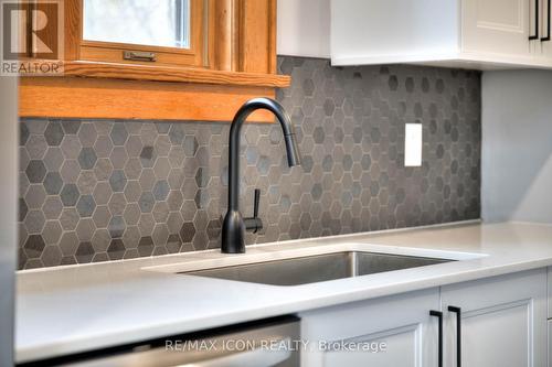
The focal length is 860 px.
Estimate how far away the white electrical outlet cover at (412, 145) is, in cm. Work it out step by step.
Edges: (413, 123), (413, 166)
Real span ~ 14.7 cm
Apparent span = 166 - 123 = 43 px
Distance from the camera = focal length * real span / apparent span = 860 * 14.7 / 43 = 294.0 cm
